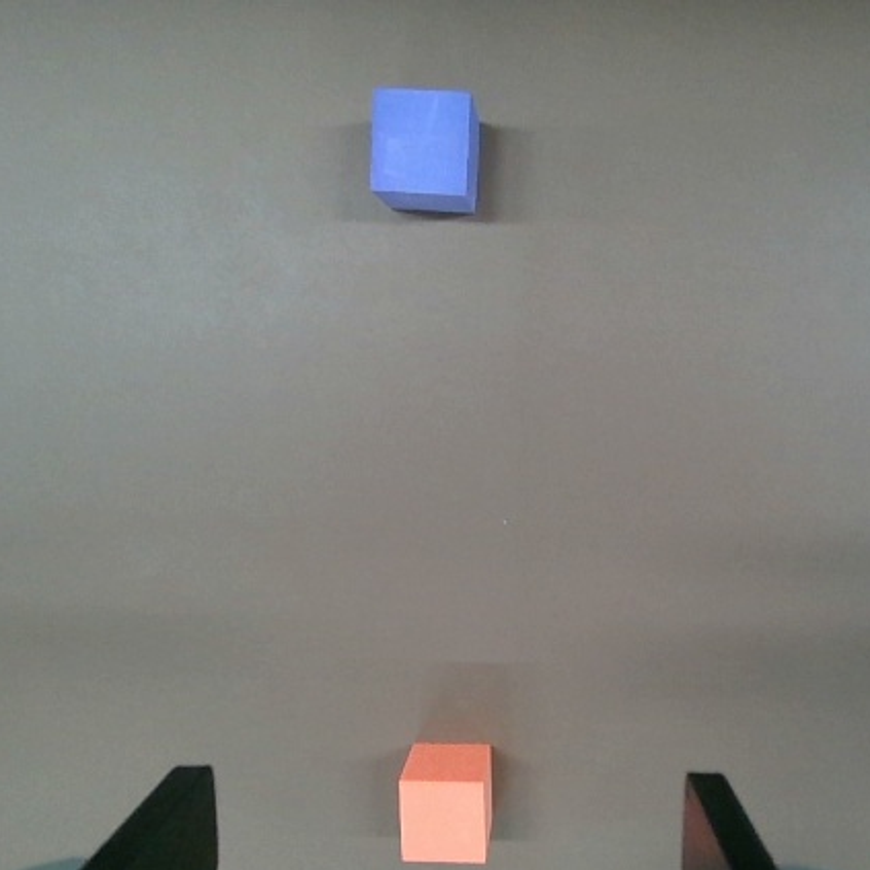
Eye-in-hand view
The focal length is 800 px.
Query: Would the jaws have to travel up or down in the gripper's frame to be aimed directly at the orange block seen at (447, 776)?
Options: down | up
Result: down
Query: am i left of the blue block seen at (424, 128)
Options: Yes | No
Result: No
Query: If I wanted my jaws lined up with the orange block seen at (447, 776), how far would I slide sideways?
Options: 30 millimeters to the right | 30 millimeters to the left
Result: 30 millimeters to the left
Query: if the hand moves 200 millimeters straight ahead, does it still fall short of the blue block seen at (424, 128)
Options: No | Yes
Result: Yes
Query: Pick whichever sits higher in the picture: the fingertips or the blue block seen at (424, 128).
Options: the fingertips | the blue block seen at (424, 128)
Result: the blue block seen at (424, 128)
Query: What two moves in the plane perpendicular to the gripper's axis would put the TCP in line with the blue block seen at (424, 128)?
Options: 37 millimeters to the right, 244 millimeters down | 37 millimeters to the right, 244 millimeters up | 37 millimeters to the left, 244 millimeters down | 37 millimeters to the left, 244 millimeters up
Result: 37 millimeters to the left, 244 millimeters up
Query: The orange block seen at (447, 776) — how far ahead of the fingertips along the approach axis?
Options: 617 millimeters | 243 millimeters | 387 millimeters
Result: 387 millimeters
